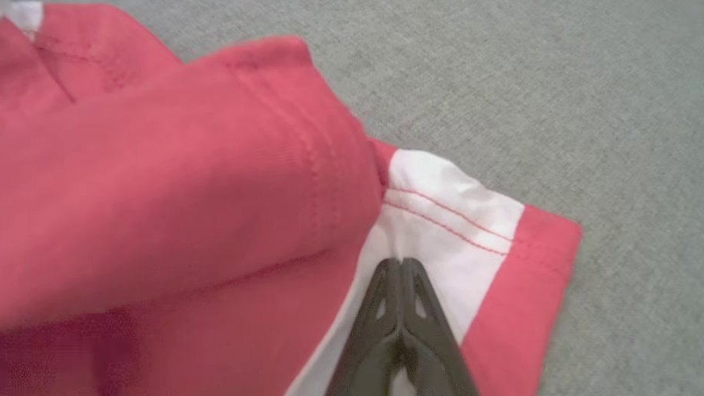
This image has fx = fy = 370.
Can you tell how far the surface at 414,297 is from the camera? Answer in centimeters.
8.3 centimeters.
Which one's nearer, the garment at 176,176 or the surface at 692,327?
The garment at 176,176.
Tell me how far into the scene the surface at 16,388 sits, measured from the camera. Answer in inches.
3.1 inches.
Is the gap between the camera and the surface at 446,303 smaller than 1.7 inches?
No.
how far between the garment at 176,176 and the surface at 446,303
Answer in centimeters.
6.9 centimeters.
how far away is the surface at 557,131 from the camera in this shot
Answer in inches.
5.4 inches.
